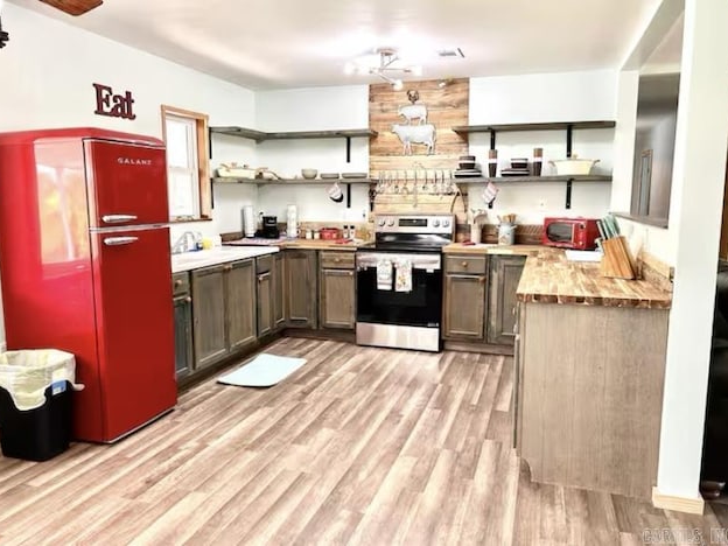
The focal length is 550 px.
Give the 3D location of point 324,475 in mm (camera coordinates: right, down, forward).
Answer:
(-189, 979, 2646)

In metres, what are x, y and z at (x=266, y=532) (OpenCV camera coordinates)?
(-0.39, 1.04, 2.19)

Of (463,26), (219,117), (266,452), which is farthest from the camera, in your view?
(219,117)

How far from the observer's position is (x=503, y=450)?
290cm

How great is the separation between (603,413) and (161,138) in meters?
3.61

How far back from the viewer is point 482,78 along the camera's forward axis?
16.4 feet

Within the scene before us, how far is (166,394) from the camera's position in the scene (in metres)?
3.35

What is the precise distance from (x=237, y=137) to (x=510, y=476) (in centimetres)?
405

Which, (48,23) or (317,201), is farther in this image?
(317,201)

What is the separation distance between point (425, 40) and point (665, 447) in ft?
9.37

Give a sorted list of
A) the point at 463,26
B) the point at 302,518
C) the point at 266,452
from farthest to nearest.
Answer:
1. the point at 463,26
2. the point at 266,452
3. the point at 302,518

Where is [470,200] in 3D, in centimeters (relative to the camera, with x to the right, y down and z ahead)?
(100, -68, 514)

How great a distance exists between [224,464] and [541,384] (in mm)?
1603

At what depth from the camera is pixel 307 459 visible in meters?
2.81

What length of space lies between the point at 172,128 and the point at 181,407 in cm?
238

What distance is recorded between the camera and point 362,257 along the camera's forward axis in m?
4.84

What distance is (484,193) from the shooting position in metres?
5.05

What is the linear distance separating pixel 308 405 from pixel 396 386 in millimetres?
691

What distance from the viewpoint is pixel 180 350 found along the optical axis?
12.0ft

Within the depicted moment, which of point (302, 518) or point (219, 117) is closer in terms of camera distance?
point (302, 518)

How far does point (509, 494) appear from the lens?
248 cm

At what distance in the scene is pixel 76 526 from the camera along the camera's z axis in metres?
2.22

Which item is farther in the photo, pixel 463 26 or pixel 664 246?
pixel 463 26
